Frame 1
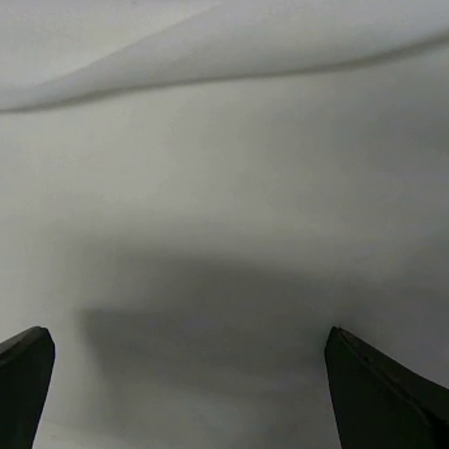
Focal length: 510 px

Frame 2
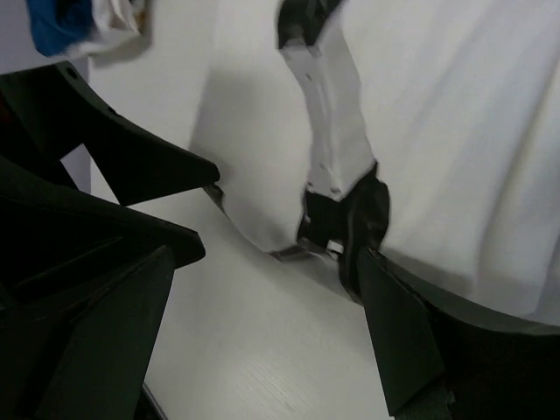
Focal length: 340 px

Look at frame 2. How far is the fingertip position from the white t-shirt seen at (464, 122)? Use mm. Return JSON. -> {"answer_mm": 117}
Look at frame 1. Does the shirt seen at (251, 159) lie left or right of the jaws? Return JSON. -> {"answer": "right"}
